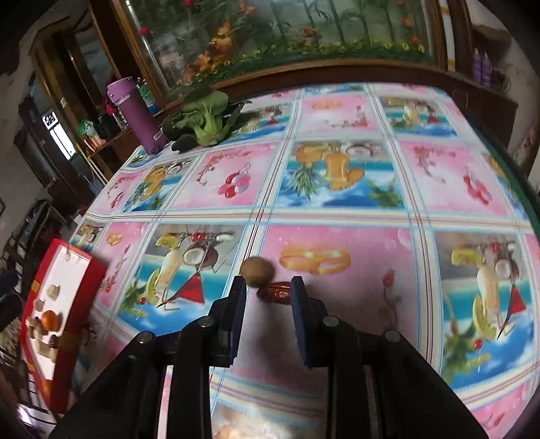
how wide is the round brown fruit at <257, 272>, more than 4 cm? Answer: No
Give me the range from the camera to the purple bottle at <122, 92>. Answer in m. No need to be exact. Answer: 0.29 m
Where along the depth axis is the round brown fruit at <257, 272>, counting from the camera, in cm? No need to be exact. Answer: 14 cm
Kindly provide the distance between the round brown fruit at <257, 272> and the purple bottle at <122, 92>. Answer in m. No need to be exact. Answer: 0.46 m
